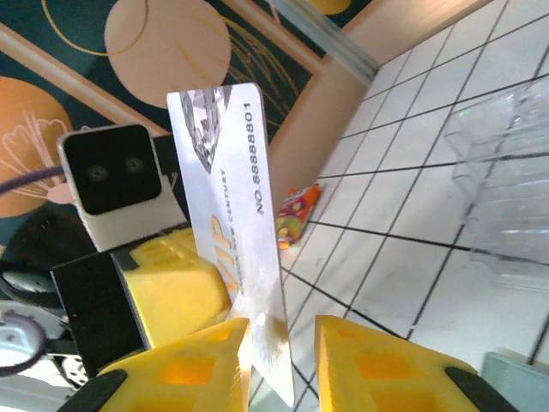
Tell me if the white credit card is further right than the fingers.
no
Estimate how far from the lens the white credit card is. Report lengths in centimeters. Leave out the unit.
8.2
